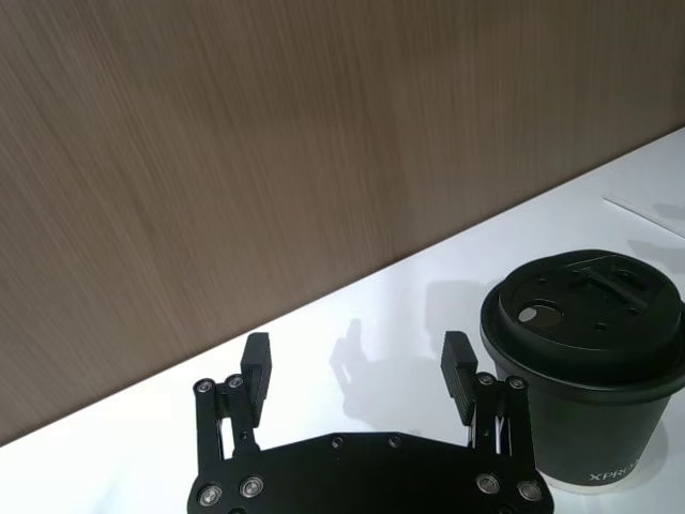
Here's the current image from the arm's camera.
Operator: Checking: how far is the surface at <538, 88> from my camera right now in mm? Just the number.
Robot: 453
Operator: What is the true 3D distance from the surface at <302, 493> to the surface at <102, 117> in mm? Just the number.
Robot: 284
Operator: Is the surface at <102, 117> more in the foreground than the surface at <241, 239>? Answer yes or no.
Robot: Yes.
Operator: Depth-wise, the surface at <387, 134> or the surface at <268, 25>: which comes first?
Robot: surface at <268, 25>
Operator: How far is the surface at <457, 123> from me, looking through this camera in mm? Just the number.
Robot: 424
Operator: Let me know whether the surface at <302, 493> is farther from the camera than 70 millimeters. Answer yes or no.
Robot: Yes.
